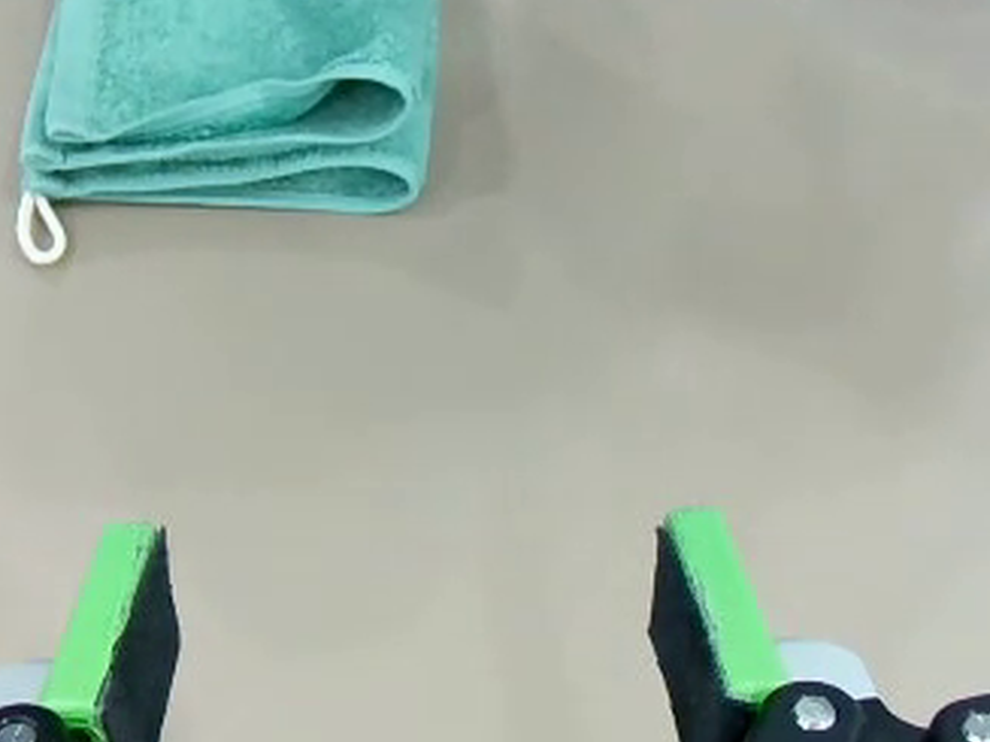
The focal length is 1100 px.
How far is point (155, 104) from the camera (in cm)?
44.4
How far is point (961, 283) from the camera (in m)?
0.444
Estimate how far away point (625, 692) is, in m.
0.344
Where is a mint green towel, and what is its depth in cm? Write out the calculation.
Location: (267, 80)
Edge pixels: (37, 75), (434, 75)
Span in pixels = 434 - 37 = 397 px
True span ≈ 17.0 cm
Distance = focal length × true span / span in pixels = 1100 × 17.0 / 397 = 47.1 cm
